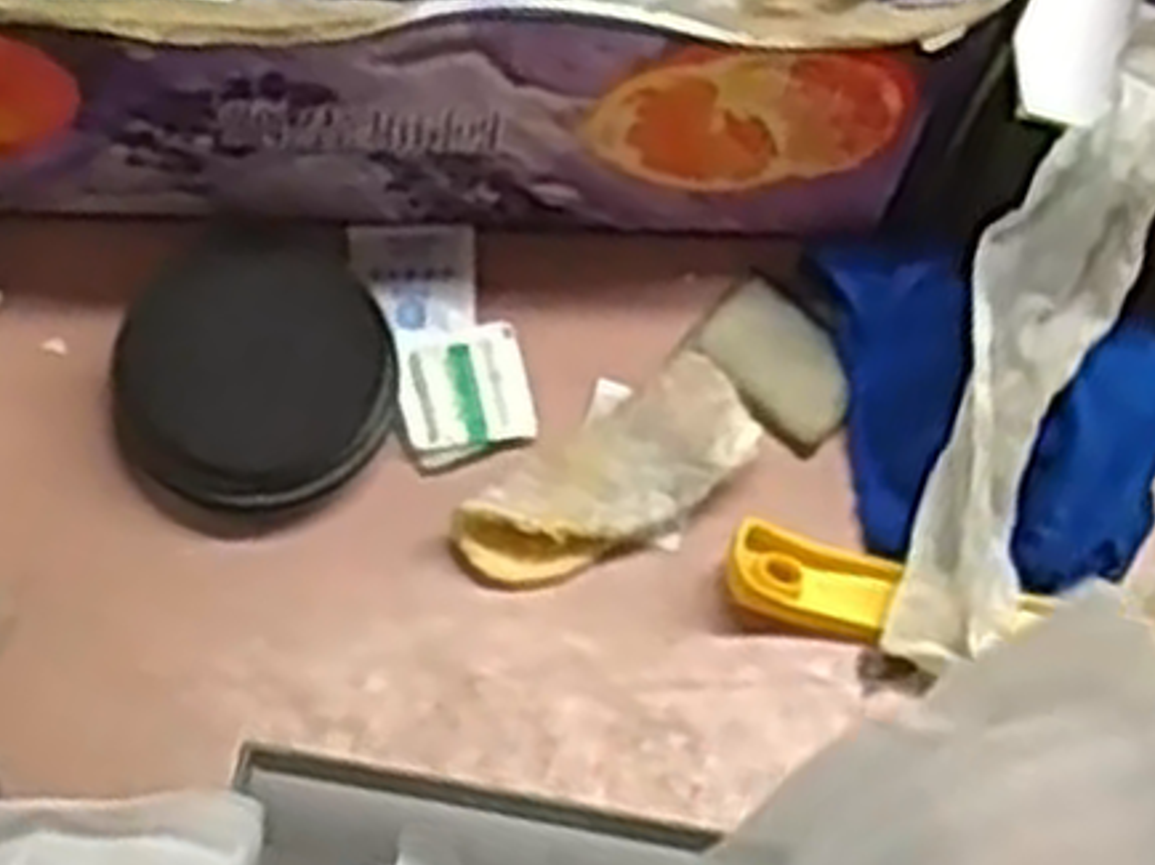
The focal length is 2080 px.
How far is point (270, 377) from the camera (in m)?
0.665
